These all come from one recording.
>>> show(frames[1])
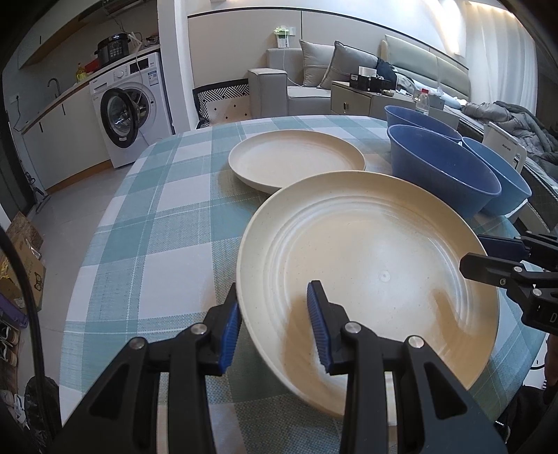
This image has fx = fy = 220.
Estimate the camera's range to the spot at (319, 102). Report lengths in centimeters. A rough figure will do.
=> 123
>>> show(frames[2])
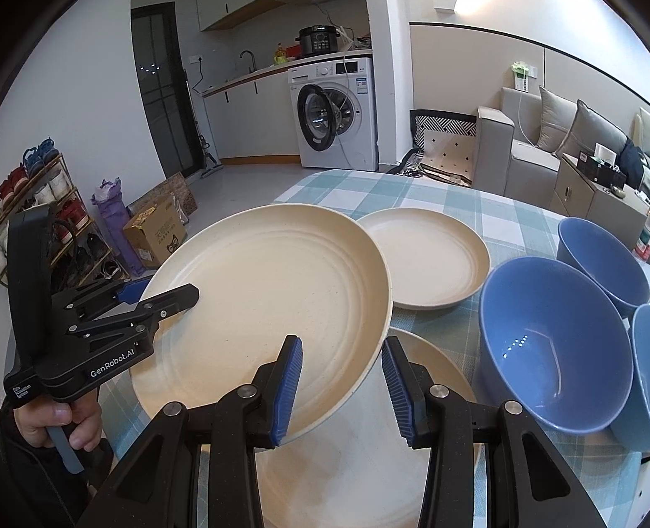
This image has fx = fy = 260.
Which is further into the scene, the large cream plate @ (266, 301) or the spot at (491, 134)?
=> spot at (491, 134)
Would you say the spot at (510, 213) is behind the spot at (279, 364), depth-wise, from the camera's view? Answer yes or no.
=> Yes.
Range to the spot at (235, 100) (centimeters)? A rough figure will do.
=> 190
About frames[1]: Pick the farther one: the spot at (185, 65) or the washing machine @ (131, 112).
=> spot at (185, 65)
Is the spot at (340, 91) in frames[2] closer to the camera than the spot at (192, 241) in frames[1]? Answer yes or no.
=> No.
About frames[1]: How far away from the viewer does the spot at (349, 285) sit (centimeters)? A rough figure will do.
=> 14
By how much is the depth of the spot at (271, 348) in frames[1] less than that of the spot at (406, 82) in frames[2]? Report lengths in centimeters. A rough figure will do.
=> 132
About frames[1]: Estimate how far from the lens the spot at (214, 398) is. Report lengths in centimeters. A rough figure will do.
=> 11
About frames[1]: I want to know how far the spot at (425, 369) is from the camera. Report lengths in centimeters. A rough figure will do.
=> 5
